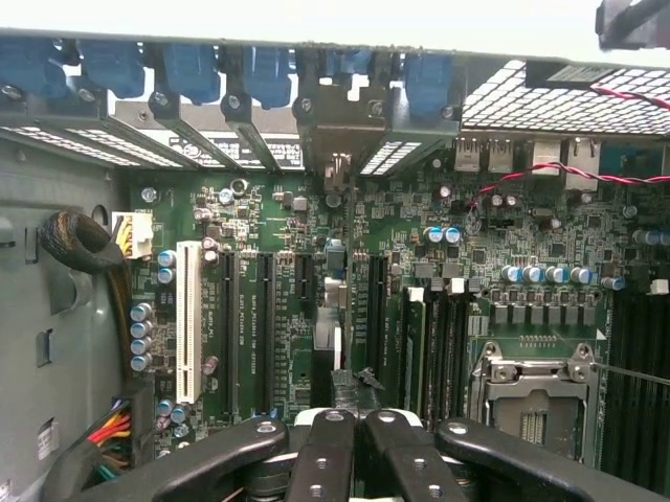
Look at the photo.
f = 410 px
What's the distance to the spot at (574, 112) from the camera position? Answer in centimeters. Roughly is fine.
16
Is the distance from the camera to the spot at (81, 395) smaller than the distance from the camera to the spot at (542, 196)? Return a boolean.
True
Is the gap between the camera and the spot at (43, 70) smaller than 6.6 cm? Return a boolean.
False
